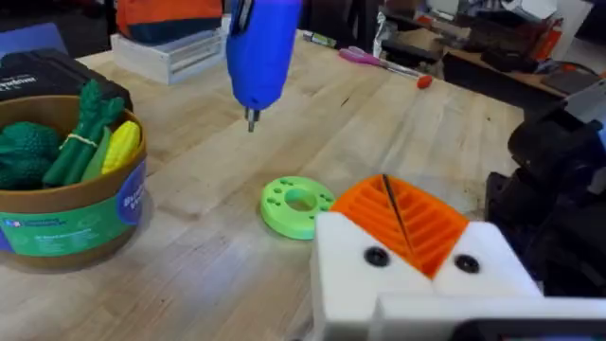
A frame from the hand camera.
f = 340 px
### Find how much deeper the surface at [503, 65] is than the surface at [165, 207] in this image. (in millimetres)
1039 mm

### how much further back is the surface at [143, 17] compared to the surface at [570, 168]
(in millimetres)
209 mm

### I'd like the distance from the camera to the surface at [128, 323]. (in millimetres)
268 mm

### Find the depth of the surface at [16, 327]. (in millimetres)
251 mm

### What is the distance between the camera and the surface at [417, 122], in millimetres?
663 mm

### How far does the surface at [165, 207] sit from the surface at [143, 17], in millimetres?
346 mm

